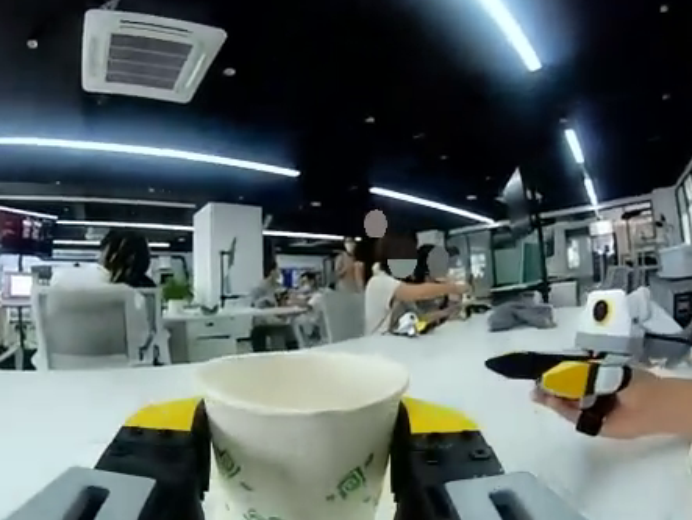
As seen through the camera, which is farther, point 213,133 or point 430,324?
point 213,133

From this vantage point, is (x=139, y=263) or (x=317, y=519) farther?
(x=139, y=263)

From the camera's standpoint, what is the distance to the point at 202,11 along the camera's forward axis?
154.9cm

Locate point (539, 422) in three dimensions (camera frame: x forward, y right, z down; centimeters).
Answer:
(37.0, 28.2, 22.8)

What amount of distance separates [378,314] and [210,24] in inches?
81.00

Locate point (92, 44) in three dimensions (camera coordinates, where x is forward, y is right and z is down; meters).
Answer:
(1.286, -1.551, -1.378)

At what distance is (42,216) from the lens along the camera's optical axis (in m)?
1.807

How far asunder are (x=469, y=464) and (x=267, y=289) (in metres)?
4.195

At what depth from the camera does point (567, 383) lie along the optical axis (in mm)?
192

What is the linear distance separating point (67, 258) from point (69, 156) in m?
2.240

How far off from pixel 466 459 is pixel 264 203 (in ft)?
20.413

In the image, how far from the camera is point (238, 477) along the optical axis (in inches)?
3.29

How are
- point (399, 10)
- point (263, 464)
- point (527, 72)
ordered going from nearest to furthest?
point (263, 464), point (399, 10), point (527, 72)

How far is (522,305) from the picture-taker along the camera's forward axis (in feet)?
3.783

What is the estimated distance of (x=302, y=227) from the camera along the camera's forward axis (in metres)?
6.010

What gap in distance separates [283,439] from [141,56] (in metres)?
2.440

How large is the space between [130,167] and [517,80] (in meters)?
4.926

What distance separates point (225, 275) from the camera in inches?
162.05

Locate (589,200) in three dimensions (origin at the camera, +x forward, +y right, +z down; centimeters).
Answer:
(444.1, 419.0, -95.4)

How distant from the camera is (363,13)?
5.840 ft

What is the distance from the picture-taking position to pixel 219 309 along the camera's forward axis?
2773 millimetres

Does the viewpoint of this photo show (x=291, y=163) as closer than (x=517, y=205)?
No

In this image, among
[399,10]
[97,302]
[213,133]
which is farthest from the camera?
[213,133]
